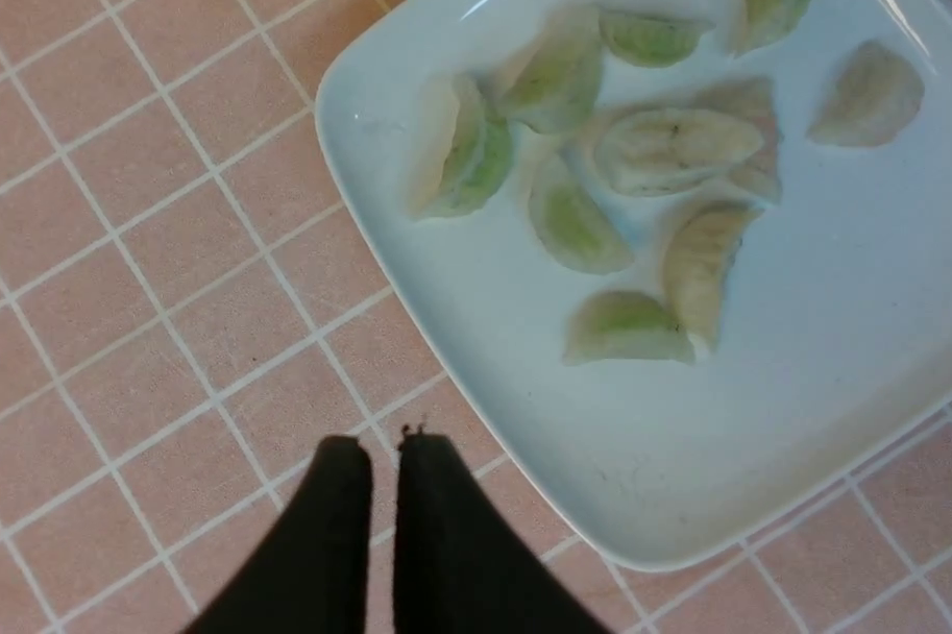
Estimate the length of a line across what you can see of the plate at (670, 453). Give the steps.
Real size ≈ 23.8 cm
Opposite edges: (444, 363), (949, 12)
Size in the image = √((949 - 444)² + (363 - 12)²) = 615 px
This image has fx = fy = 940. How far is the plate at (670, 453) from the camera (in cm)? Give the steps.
Depth = focal length × real size / size in the image = 940 × 23.8 / 615 = 36.4 cm
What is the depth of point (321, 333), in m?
0.369
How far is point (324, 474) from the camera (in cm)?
10.3
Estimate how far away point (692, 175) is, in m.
0.351
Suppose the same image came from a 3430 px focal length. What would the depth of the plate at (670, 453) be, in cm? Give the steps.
Depth = focal length × real size / size in the image = 3430 × 23.8 / 615 = 132.7 cm
